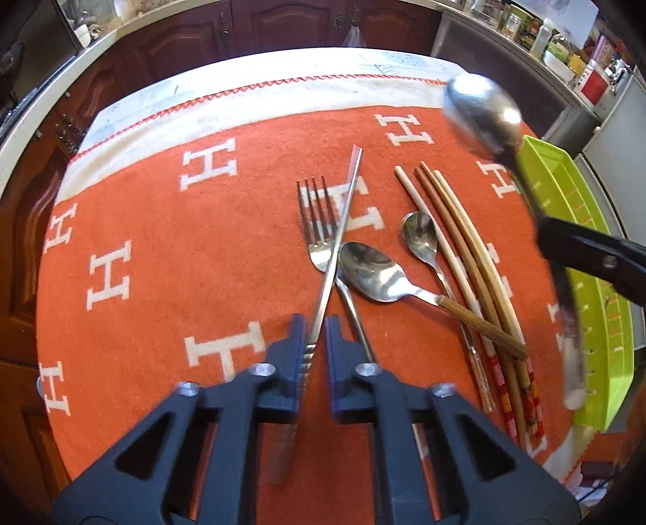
* **nearer of the fork at pixel (317, 226) and the spot at (191, 80):** The fork at pixel (317, 226).
* **the orange cloth at pixel (161, 242) ↔ the chopsticks at pixel (464, 259) distance:** 0.198 m.
* **lens-to-spot at (494, 280) distance:** 0.135 m.
* **the orange cloth at pixel (161, 242) compared to the spot at (440, 377), nearer:** The spot at (440, 377).
* **the steel knife at pixel (338, 242) vs the spot at (291, 447) farther:** The steel knife at pixel (338, 242).
* **depth at the chopsticks at pixel (464, 259):** 0.143 m.
* **estimated depth of the spot at (292, 296):** 0.131 m.
* **camera-to-spot at (378, 349) distance:** 0.122 m.
